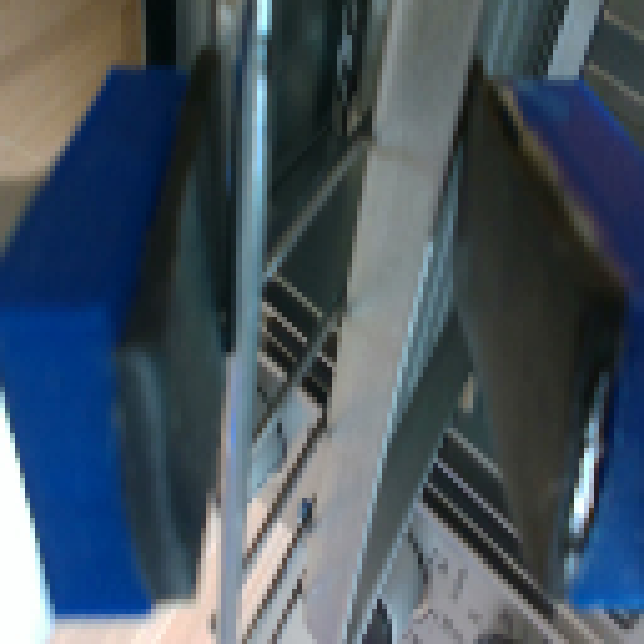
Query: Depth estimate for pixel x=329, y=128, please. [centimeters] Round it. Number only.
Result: 29
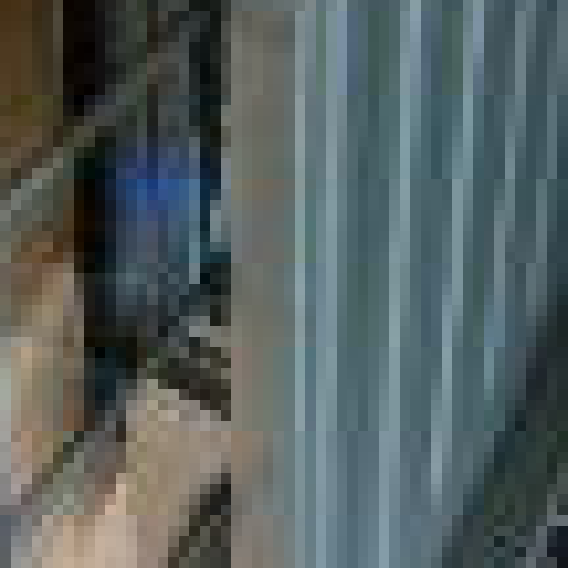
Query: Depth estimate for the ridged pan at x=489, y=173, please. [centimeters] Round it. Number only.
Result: 20
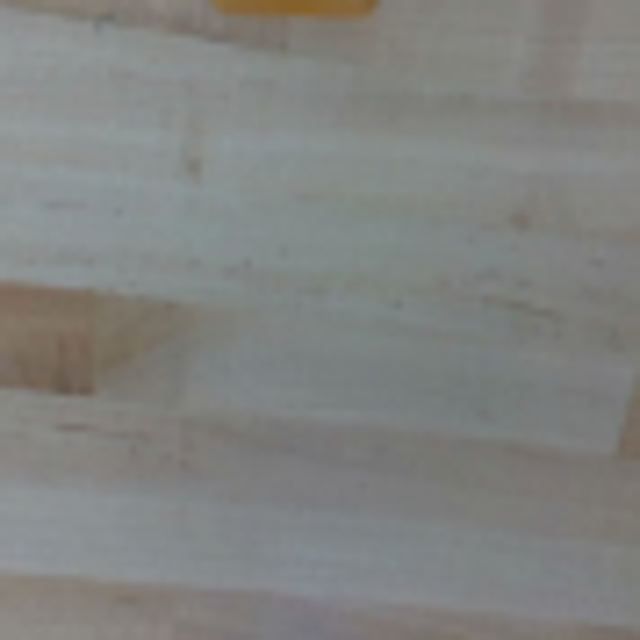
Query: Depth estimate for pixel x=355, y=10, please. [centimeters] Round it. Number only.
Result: 24
